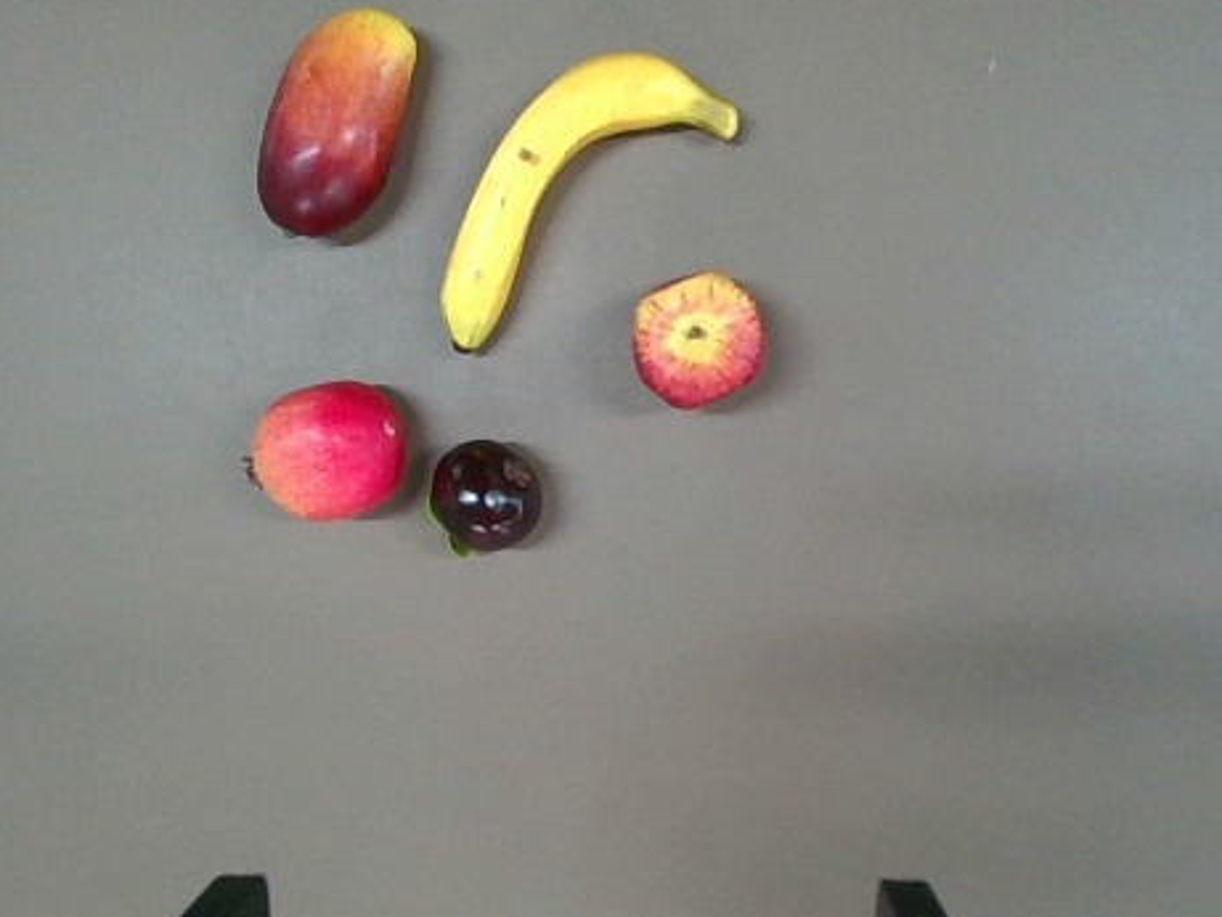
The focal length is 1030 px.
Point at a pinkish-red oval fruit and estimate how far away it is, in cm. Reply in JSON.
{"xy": [330, 441], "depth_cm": 52.2}
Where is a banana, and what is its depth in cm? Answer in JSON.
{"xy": [618, 94], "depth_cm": 52.3}
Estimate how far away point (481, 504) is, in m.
0.539
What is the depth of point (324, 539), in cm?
60.1
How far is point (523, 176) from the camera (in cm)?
52.8
